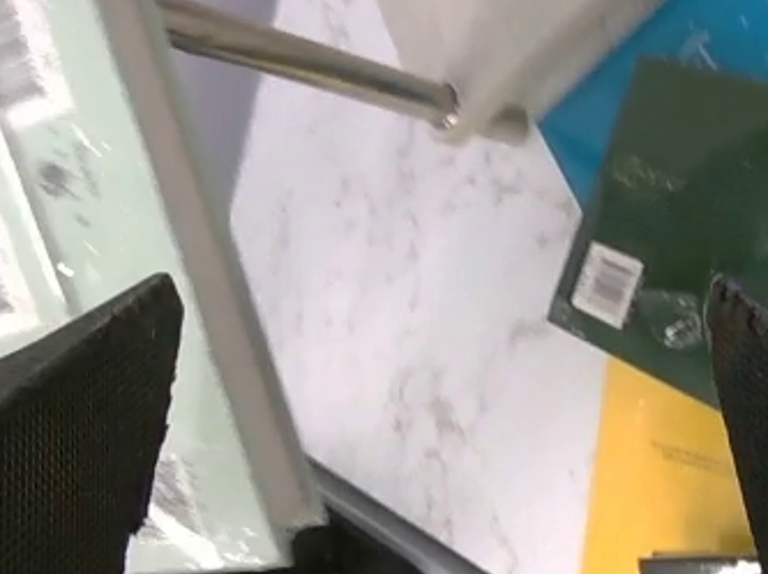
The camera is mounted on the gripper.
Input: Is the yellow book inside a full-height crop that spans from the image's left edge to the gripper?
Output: no
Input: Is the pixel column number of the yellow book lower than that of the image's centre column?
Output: no
